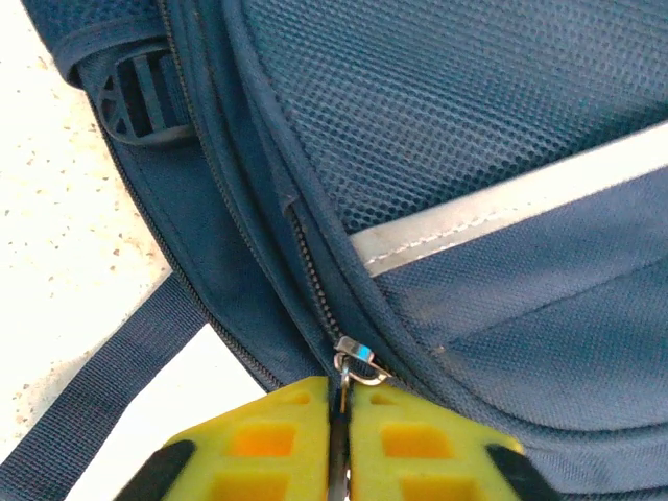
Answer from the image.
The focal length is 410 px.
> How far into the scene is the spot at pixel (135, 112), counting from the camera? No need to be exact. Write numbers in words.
Thirteen centimetres.
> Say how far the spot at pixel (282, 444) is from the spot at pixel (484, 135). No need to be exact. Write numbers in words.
Seven centimetres.
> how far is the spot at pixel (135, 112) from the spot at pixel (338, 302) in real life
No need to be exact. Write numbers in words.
Nine centimetres.
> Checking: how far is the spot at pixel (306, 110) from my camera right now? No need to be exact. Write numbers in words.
Nine centimetres.
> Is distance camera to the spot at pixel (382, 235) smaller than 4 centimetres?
No.
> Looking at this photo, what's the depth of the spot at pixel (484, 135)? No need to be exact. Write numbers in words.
Nine centimetres.
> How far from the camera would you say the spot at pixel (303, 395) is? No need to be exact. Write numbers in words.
Eight centimetres.
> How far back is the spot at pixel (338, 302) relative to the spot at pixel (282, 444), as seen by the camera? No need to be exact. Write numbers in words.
Two centimetres.
